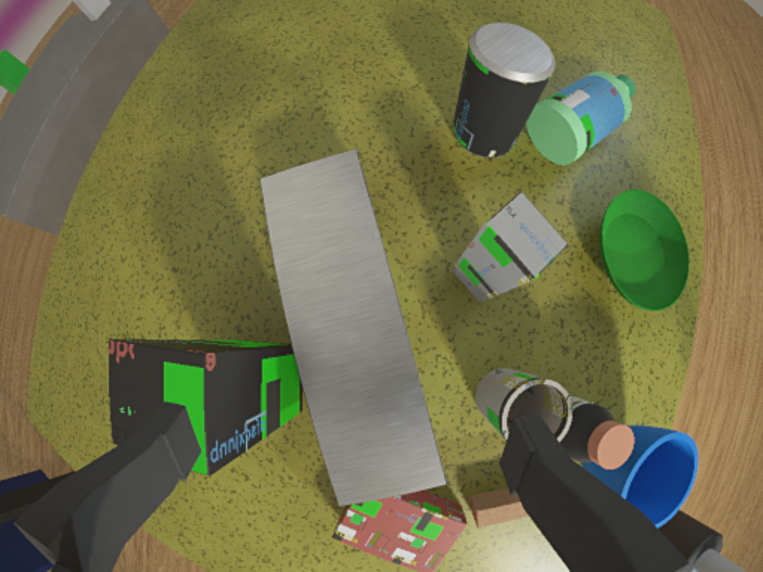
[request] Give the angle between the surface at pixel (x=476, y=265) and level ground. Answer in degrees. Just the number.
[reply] 90
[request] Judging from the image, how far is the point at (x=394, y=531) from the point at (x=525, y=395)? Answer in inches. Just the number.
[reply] 6.3
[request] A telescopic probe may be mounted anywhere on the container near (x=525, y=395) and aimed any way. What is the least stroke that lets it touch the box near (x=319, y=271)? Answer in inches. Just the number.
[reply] 1.7
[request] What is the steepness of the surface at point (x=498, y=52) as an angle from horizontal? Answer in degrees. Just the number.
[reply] 0
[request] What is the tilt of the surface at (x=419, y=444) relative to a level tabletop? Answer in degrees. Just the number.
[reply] 0
